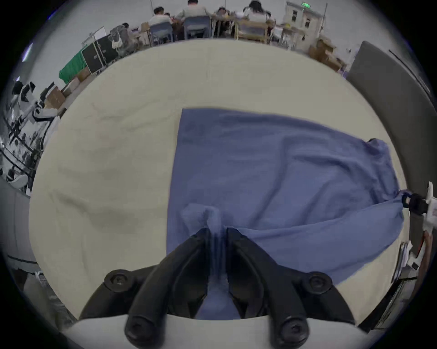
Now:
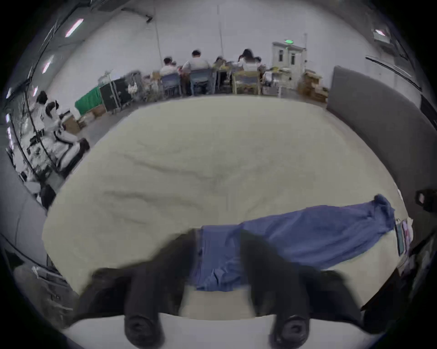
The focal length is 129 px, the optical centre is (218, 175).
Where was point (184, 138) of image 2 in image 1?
[145, 91]
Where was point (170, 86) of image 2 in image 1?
[160, 36]
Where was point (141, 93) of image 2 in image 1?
[127, 47]
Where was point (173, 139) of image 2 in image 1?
[129, 95]
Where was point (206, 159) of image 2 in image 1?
[167, 128]
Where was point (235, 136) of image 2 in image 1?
[229, 86]
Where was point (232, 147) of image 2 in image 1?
[221, 103]
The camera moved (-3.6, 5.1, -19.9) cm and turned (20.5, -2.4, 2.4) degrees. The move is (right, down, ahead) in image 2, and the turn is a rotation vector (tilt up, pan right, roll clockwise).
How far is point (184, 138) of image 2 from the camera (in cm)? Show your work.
Same point in image 1: (145, 91)
Lens distortion: too large to triangulate
Depth ≈ 51.1 cm
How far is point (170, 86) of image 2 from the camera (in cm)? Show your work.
Same point in image 1: (160, 36)
Lens distortion: too large to triangulate
Depth ≈ 259.6 cm
